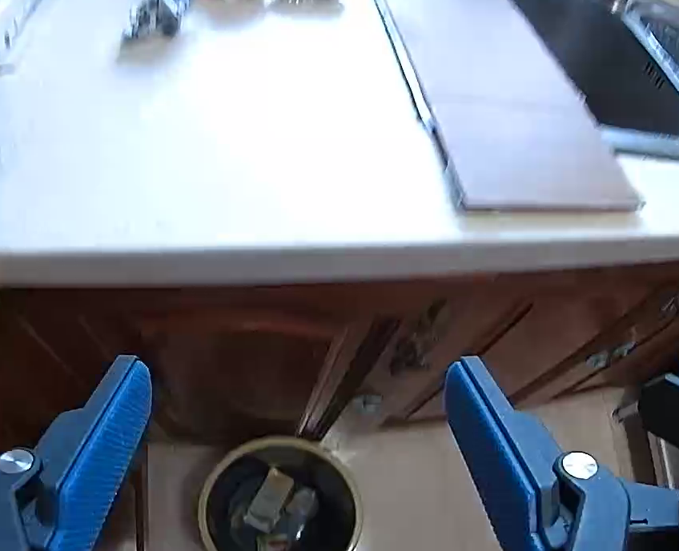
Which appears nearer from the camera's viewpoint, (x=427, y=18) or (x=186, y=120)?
(x=186, y=120)

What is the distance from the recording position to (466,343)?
512 millimetres

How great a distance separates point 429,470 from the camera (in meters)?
0.947

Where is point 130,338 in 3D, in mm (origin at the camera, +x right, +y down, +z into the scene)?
(-175, 56, 390)

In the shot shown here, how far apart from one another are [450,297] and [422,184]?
0.301 ft

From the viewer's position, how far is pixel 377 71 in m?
0.363

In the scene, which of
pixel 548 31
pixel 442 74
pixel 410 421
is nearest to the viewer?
pixel 442 74

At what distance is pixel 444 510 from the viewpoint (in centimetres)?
91.0

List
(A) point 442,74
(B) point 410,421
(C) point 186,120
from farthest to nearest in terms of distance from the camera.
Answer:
1. (B) point 410,421
2. (A) point 442,74
3. (C) point 186,120

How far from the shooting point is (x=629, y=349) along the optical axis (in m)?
0.696

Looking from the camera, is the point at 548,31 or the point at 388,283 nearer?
the point at 388,283

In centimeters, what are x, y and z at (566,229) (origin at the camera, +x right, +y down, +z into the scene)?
(15.5, -2.8, 30.9)

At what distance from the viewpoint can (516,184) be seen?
0.312 metres

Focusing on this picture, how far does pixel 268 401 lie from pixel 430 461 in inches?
20.07

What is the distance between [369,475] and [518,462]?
2.999 ft

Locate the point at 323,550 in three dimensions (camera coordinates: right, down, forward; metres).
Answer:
(-0.016, 0.466, 0.741)

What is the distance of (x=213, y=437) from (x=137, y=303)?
0.548m

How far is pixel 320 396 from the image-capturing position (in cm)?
57.5

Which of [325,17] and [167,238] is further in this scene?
[325,17]

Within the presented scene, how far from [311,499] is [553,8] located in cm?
92.1

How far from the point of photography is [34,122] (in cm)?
28.8

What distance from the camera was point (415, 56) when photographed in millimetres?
368

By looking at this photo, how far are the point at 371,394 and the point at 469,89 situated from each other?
359mm
